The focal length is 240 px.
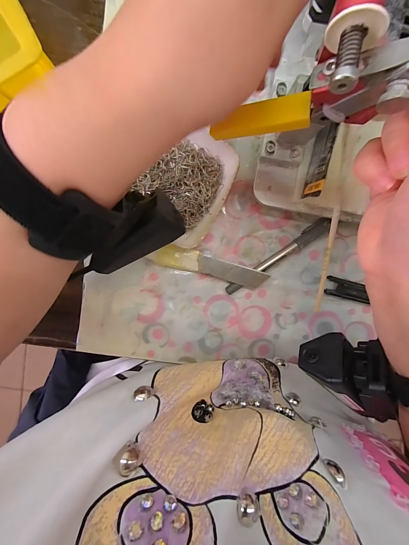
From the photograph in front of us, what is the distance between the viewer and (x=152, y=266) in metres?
0.237

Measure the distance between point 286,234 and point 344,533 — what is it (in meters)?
0.197

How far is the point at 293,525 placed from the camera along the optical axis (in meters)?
0.125

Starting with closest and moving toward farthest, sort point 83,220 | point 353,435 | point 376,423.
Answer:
point 83,220, point 353,435, point 376,423

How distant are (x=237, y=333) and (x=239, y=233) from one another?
100 millimetres

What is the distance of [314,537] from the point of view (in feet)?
0.384

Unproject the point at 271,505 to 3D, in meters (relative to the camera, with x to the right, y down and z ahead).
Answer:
(0.037, 0.126, 0.134)

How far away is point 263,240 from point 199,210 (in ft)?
0.226

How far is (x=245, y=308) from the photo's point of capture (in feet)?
0.797

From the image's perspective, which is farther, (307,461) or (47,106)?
(307,461)

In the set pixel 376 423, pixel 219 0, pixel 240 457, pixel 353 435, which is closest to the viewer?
pixel 219 0

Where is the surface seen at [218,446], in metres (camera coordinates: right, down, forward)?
(0.009, 0.103, 0.147)

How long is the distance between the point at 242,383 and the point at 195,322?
7.1cm

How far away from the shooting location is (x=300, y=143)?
19.1 centimetres

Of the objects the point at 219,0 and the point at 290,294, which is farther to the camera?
the point at 290,294

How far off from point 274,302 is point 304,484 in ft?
0.459

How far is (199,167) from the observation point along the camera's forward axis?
0.707 feet

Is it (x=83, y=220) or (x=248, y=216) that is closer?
(x=83, y=220)

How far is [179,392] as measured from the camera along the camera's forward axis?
156mm

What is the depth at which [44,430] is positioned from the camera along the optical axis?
0.133m

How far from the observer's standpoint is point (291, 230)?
0.231 meters

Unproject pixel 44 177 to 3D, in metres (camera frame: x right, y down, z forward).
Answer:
(-0.064, -0.038, 0.098)

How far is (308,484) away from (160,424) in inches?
3.43
